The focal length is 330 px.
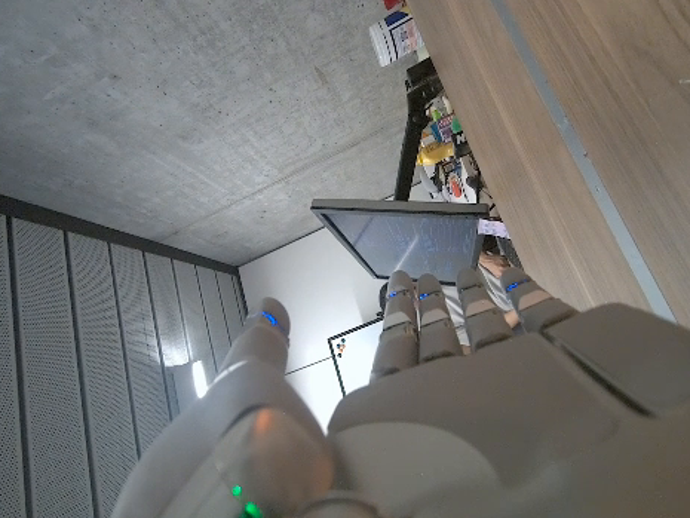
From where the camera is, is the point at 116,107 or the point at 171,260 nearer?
the point at 116,107

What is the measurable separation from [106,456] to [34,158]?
106.2 cm

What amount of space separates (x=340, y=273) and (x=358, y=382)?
0.771 metres

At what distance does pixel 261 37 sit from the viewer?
1.110 meters

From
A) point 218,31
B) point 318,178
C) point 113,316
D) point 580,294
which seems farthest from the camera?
point 318,178

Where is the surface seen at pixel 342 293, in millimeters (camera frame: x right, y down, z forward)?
(-17, 238, 2449)

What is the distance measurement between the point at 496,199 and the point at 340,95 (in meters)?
1.117

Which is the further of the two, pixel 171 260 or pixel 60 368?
pixel 171 260

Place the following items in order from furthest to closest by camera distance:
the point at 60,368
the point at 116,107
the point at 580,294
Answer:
the point at 60,368
the point at 116,107
the point at 580,294

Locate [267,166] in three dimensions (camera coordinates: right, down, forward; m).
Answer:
(-0.387, -0.425, 1.708)

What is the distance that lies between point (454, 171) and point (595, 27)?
1.296 metres

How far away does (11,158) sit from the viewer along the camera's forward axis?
122.0 cm

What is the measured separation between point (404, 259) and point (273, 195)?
119.4cm

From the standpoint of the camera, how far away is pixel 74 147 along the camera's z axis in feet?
4.130

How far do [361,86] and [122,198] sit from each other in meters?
1.178

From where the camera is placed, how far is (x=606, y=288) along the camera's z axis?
0.909ft

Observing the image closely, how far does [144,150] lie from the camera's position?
4.496ft

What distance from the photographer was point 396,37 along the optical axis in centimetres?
95.8

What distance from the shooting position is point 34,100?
1068 mm

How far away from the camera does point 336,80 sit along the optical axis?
1358mm

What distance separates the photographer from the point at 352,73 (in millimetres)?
1352

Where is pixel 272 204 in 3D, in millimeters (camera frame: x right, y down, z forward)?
(-436, -301, 2031)

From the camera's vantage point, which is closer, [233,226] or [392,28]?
[392,28]
